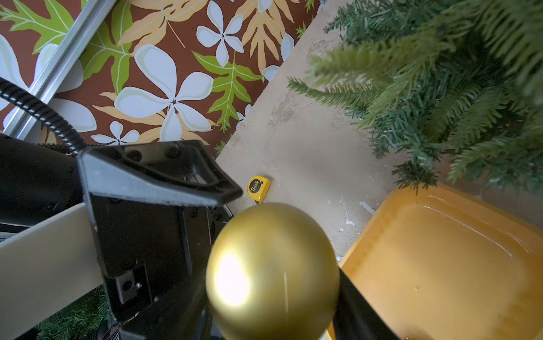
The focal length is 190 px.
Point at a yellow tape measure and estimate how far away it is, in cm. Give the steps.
Pixel: (259, 184)
Edge pixels: (252, 198), (263, 177)
Apparent span = √((263 − 252)² + (198 − 177)²) = 24 px
Real span ≈ 5.6 cm
Depth = focal length × real span ÷ apparent span = 190 × 5.6 ÷ 24 = 44.3 cm
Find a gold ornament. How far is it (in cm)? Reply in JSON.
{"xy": [272, 275], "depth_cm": 6.4}
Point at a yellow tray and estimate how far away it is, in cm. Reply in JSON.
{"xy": [442, 262], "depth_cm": 26.4}
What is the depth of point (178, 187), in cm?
8.7
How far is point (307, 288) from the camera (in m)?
0.064
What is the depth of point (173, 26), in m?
0.481
